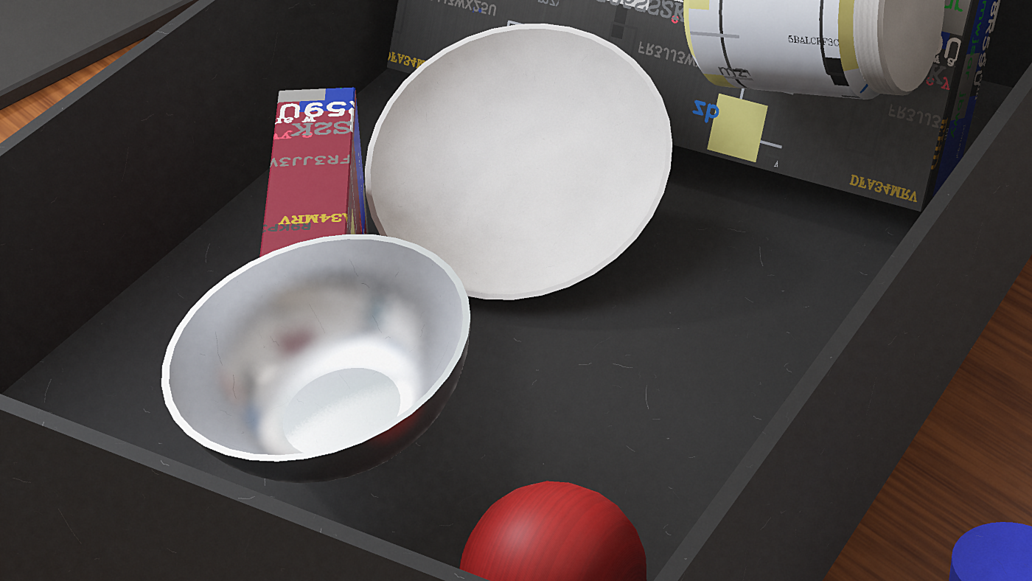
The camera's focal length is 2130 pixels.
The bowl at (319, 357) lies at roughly 0.913 m from the camera.
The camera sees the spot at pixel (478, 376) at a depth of 1.012 m.
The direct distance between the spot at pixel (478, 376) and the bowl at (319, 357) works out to 0.120 m.
